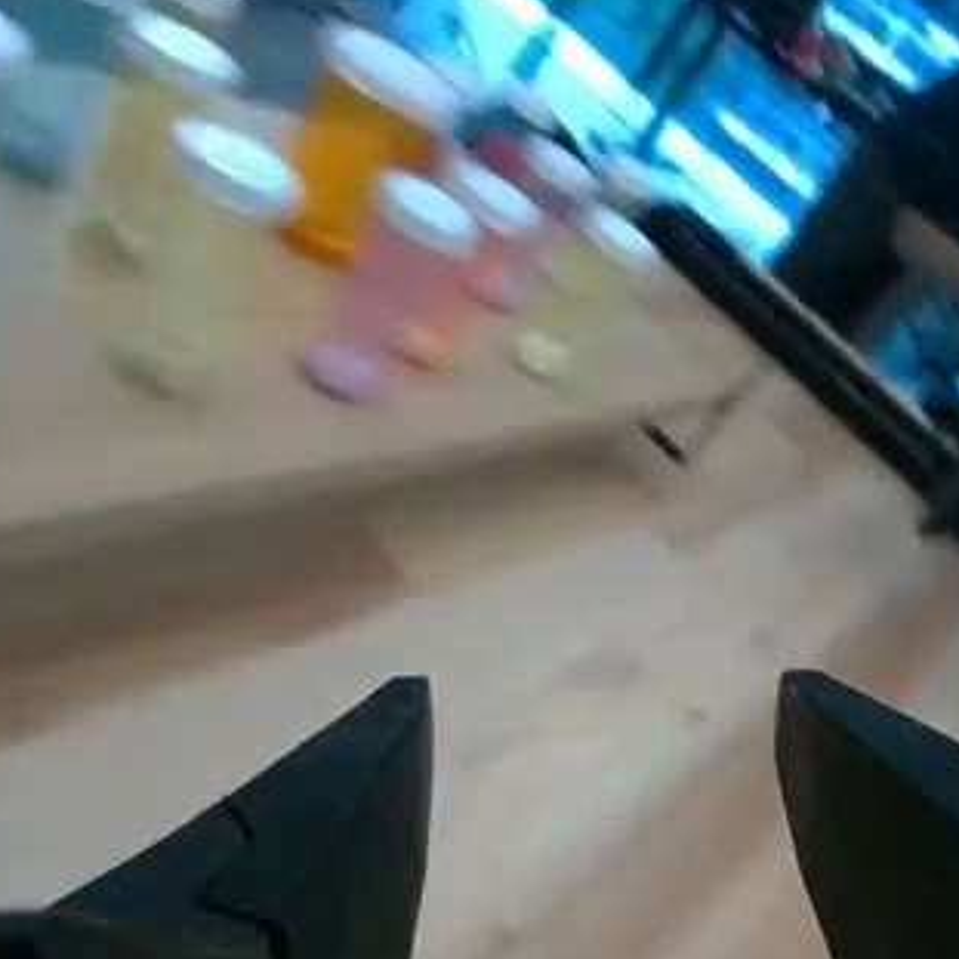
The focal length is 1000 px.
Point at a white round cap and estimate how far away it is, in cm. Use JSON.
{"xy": [374, 63], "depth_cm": 31.0}
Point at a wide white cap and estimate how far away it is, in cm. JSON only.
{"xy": [491, 198], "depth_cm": 33.6}
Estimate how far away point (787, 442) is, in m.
0.615
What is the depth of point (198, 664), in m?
0.257
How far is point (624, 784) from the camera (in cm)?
31.3
